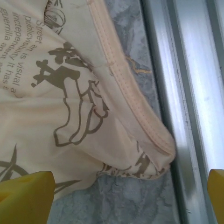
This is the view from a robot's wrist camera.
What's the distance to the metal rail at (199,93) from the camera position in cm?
~12.3 centimeters

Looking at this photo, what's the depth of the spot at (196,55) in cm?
~12.4 centimeters

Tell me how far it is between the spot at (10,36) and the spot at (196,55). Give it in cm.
~13.5 centimeters

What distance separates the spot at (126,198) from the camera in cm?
~12.3 centimeters

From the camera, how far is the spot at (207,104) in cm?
~12.2 centimeters

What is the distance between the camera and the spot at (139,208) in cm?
~12.2 centimeters

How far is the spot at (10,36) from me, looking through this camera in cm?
~13.8 centimeters

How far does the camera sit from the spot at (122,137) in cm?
~12.5 centimeters

